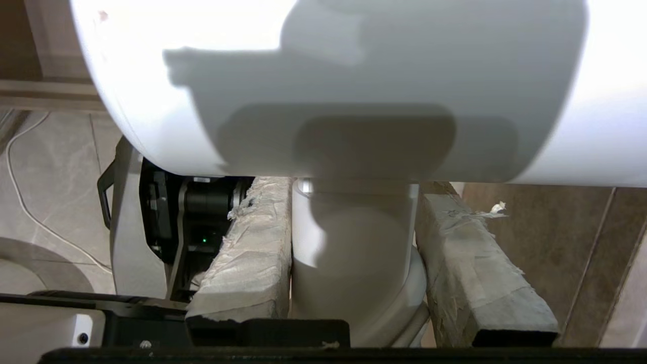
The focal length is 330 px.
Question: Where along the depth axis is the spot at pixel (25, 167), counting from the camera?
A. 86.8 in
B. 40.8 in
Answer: B

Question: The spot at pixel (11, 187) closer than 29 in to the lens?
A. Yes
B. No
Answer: B

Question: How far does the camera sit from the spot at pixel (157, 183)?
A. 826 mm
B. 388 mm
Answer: A

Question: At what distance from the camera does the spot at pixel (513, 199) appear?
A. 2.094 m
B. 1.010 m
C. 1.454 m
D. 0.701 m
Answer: D

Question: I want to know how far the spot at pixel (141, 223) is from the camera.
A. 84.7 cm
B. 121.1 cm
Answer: A

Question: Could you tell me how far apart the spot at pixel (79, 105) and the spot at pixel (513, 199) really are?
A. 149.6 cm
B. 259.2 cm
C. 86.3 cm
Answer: C

